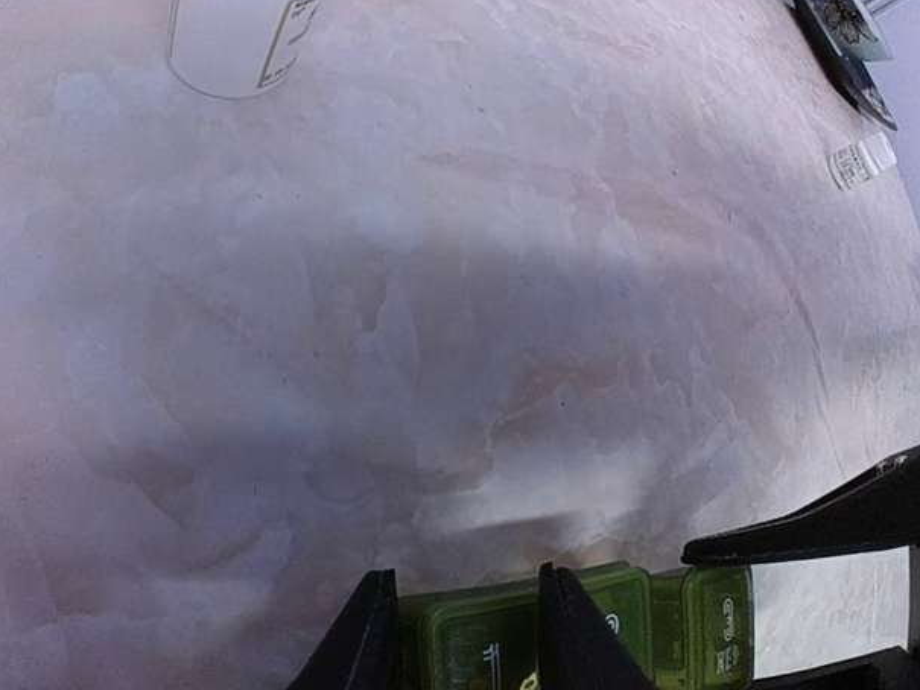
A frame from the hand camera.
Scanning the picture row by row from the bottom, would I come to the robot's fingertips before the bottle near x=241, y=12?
Yes.
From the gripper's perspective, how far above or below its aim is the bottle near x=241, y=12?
Up: 10.4 centimetres.
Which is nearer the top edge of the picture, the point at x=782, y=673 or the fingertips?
The fingertips.
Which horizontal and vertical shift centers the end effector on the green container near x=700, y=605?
Right: 5.4 centimetres; down: 1.7 centimetres.
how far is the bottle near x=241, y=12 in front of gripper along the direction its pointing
4.4 centimetres.
